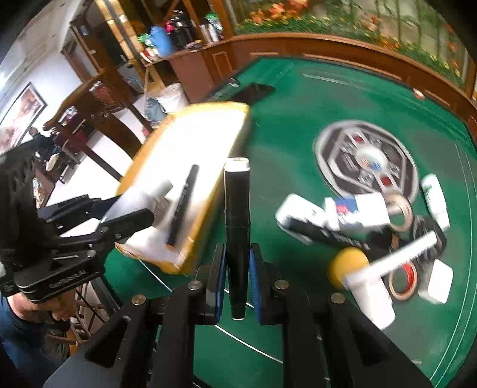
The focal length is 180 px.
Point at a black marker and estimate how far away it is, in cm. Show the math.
Location: (237, 220)
Opposite edges: (226, 239), (250, 238)
Apparent size = √((250 - 226)² + (239 - 238)²) = 24 px
True size ≈ 1.4 cm
Distance = focal length × true size / apparent size = 180 × 1.4 / 24 = 10.5 cm
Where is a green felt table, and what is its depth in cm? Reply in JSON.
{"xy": [286, 98], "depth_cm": 35.5}
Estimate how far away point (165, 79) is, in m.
1.63
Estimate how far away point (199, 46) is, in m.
1.04
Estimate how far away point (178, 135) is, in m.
0.35
